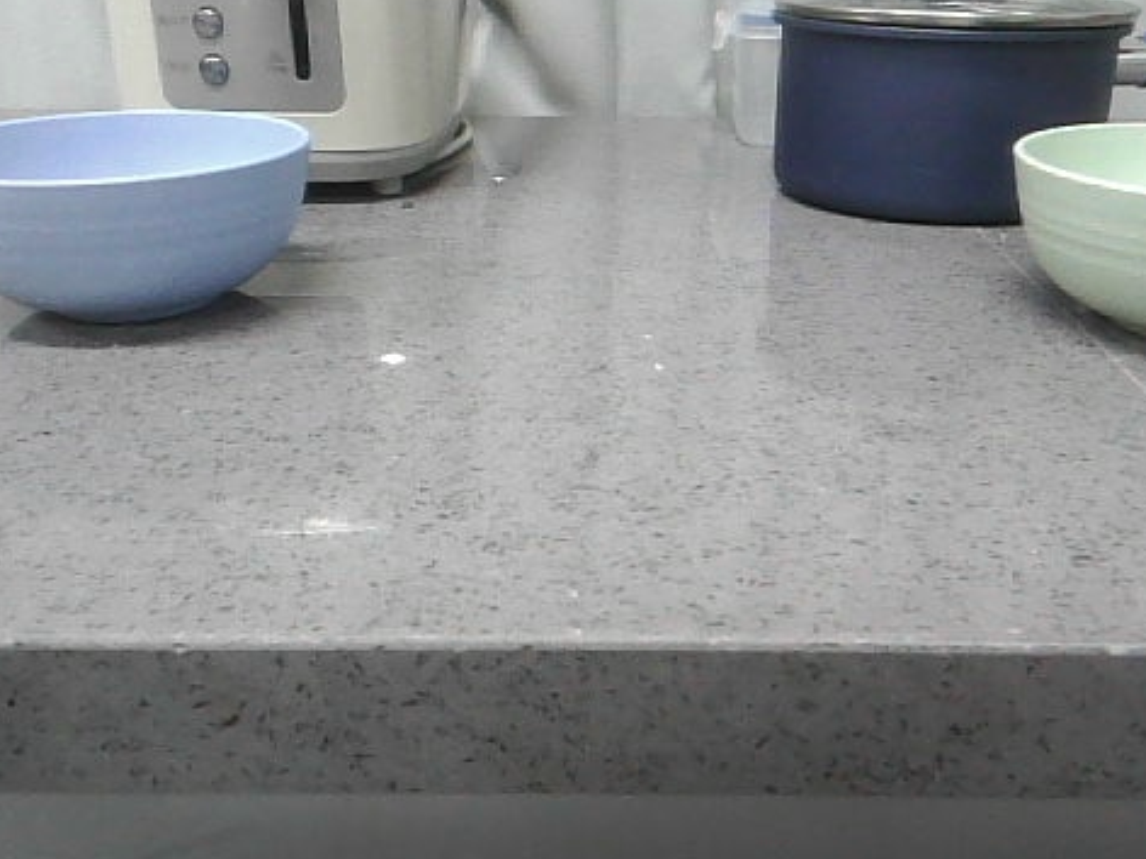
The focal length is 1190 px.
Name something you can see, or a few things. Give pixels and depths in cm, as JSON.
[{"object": "blue bowl", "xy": [100, 217], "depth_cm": 37.1}, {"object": "cream toaster", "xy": [326, 6], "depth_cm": 54.3}, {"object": "dark blue saucepan", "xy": [884, 124], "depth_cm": 53.3}]
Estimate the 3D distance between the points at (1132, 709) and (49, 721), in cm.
22.6
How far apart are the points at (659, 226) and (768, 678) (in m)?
0.641
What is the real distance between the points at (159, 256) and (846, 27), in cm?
31.2
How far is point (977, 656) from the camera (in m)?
0.244
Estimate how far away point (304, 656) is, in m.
0.244
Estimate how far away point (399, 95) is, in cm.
57.1
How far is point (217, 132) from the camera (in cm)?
48.3
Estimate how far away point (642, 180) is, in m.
0.841
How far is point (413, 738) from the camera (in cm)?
25.2
